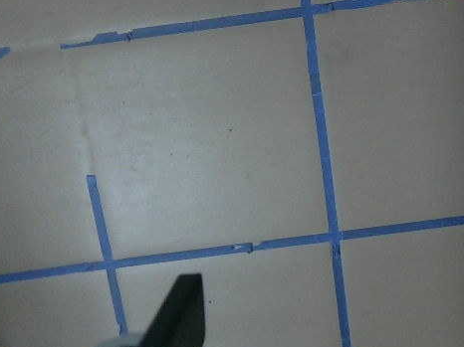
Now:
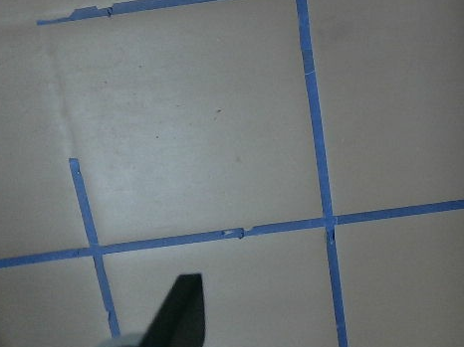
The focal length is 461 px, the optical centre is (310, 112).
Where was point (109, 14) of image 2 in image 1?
[128, 39]
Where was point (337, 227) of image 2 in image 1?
[342, 242]
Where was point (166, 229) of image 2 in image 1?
[178, 243]
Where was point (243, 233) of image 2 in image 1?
[252, 247]
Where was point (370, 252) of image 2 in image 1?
[374, 266]
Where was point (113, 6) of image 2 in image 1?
[132, 31]
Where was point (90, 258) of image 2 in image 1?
[103, 271]
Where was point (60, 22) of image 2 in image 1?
[82, 46]
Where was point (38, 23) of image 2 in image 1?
[61, 47]
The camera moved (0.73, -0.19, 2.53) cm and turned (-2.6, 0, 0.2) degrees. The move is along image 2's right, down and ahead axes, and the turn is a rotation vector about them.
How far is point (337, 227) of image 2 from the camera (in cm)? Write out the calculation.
In image 1: (342, 242)
Lens distortion: small
Without the rotation = (342, 242) rotated by (2.6, 0, -0.2) degrees = (342, 220)
Shift in y = 220 - 227 = -7 px, too small to triangulate
Estimated depth: about 48.0 cm
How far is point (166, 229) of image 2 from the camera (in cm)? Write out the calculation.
In image 1: (178, 243)
Lens distortion: small
Without the rotation = (178, 243) rotated by (2.6, 0, -0.2) degrees = (180, 221)
Shift in x = 180 - 166 = 14 px
Pixels from centre = 180 - 310 = -130 px
Depth = (focal length * move right - pixels from centre * move ahead) / shift = (461 * 0.73 - (-130) * 2.53) / 14 = (336.53 - (-328.9)) / 14 = 665.43 / 14 = 47.5 cm
